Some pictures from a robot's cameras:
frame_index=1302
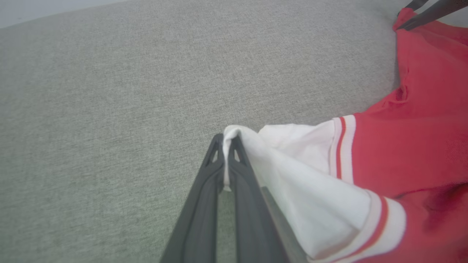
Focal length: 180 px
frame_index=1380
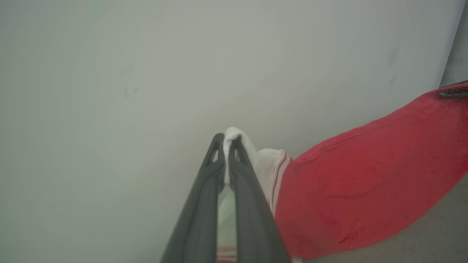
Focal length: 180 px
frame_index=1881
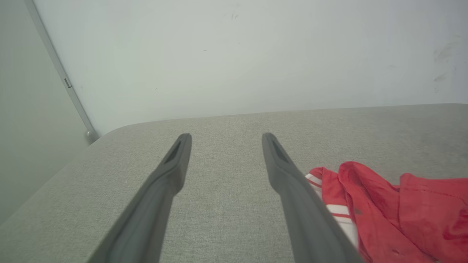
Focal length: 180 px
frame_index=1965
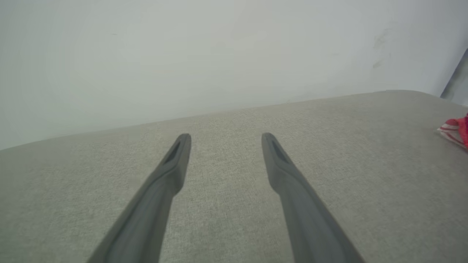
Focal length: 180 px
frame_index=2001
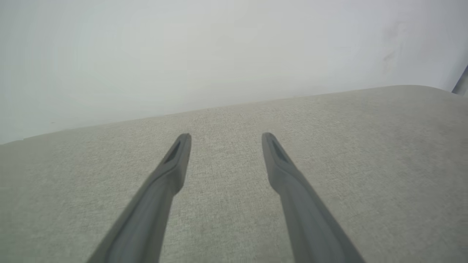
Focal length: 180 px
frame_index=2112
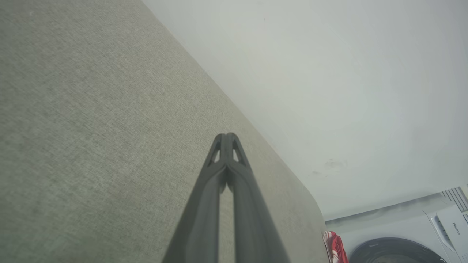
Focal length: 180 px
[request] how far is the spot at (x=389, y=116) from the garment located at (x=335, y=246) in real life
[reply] ~529mm
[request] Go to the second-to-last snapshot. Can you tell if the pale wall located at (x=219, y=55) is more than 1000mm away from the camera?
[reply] nope
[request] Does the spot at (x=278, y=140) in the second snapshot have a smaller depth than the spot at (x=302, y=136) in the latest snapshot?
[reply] yep
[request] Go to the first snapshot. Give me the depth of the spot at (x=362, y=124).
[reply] ~147mm
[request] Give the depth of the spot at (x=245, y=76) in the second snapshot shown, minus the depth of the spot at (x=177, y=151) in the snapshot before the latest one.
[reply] 240mm
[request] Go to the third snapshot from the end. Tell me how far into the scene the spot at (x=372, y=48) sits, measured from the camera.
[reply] ~608mm
